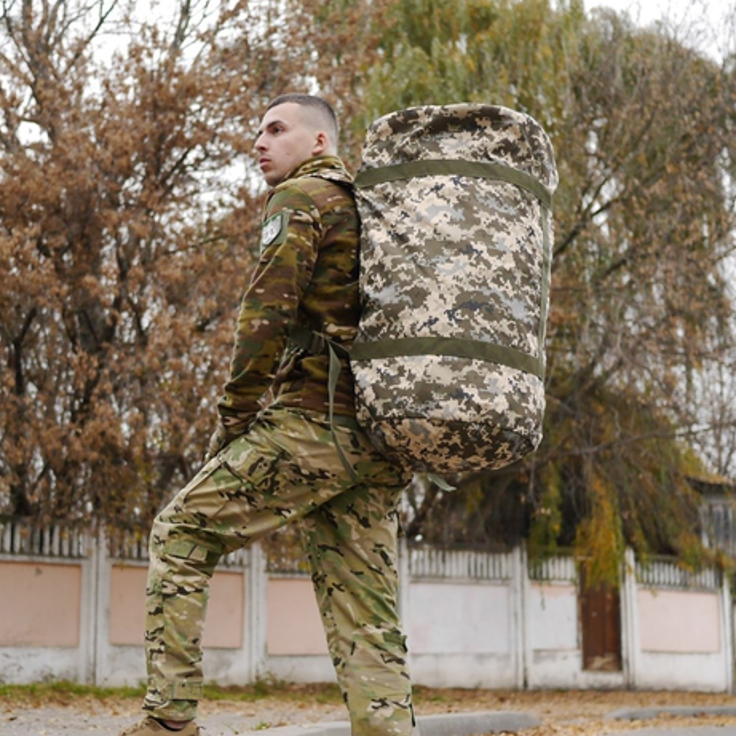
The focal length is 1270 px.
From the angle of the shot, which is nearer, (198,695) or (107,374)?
(198,695)

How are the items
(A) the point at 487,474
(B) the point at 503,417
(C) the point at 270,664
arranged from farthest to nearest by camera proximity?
(A) the point at 487,474
(C) the point at 270,664
(B) the point at 503,417

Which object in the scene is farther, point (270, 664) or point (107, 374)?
point (270, 664)

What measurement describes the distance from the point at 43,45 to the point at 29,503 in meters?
5.16

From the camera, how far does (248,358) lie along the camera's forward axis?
4.03 meters

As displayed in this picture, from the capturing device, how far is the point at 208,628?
49.8 feet

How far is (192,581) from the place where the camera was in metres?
3.93

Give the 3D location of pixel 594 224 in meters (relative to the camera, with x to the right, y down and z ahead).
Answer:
(3.11, -1.97, 17.62)

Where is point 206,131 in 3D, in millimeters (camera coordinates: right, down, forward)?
(-1747, -2558, 13806)

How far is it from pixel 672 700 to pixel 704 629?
3.42 meters

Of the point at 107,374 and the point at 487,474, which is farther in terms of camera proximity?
the point at 487,474

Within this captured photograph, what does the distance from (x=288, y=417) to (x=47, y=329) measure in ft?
34.4

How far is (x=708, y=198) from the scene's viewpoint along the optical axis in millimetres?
18234

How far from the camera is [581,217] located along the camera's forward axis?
17.4m

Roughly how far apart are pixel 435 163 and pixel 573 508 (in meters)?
16.3

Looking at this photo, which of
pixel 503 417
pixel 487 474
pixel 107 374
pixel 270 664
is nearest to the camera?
pixel 503 417

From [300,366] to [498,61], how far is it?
15.3 m

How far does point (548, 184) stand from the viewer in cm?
419

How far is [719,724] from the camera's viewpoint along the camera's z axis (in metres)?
14.3

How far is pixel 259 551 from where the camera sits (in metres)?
15.7

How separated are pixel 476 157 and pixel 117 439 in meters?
9.21

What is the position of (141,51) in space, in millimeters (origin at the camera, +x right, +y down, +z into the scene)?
(-2401, -3346, 13502)

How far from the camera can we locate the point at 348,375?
13.6 ft
